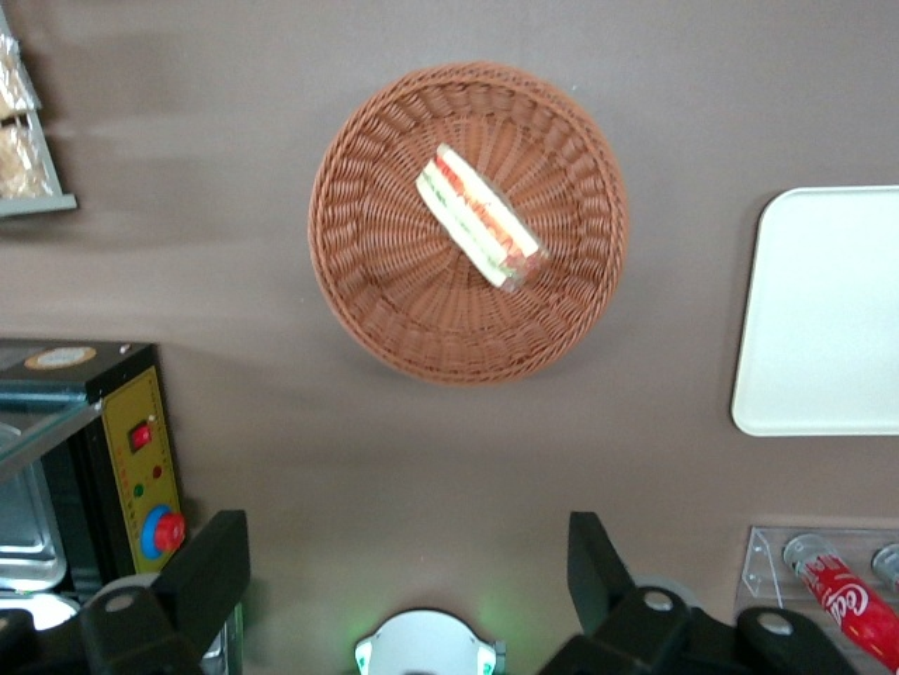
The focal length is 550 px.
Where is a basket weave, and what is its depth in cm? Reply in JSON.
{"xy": [403, 288], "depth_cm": 56.3}
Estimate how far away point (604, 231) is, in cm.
50.1
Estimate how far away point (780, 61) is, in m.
0.491
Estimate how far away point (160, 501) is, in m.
0.608
